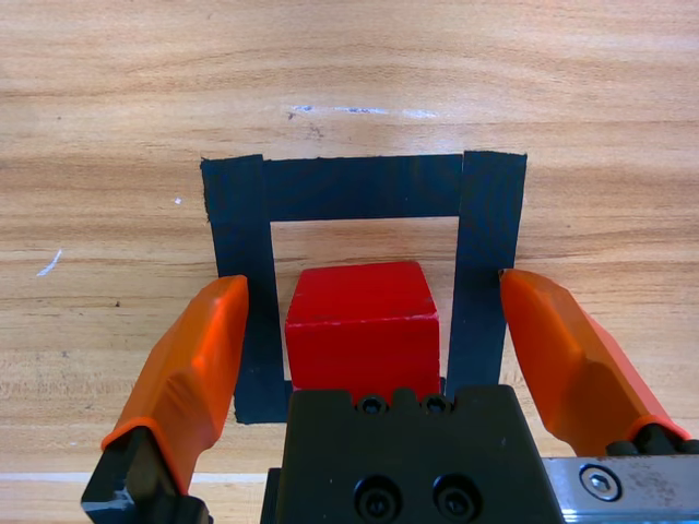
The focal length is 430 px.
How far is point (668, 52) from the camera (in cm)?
12.3
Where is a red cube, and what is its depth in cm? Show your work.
Location: (363, 322)
Opposite edges: (287, 339), (438, 328)
Size in pixels = sqrt((438 - 287)^2 + (339 - 328)^2) = 151 px
Real size: about 3.8 cm
Depth = focal length * real size / size in pixels = 430 * 3.8 / 151 = 10.8 cm
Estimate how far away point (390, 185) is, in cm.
13.8
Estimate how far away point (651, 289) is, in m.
0.15
